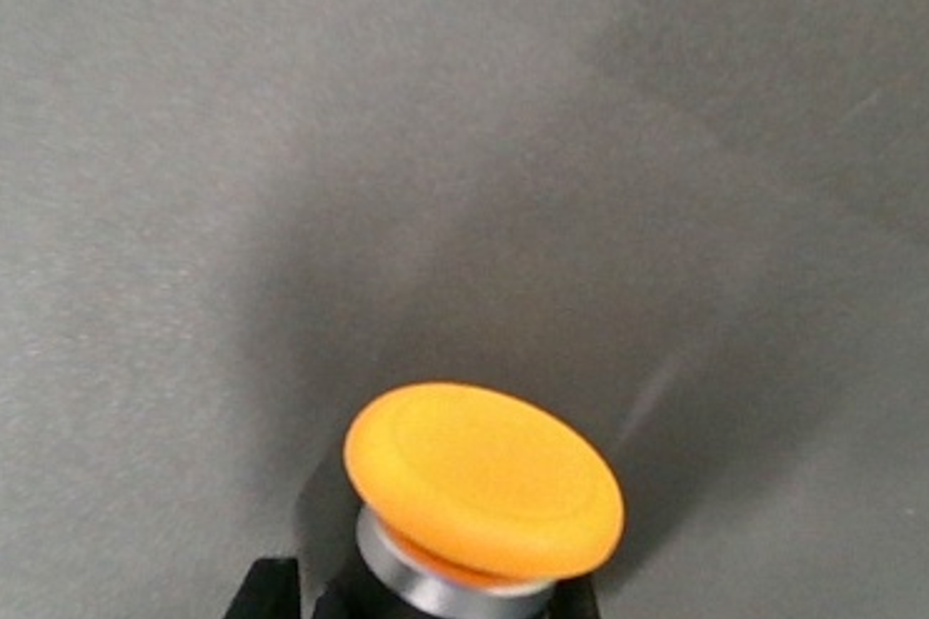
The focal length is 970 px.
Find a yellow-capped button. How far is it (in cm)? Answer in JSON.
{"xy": [474, 479], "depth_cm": 12.9}
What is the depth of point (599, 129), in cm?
14.4
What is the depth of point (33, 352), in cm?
14.9
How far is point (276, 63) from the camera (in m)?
0.139
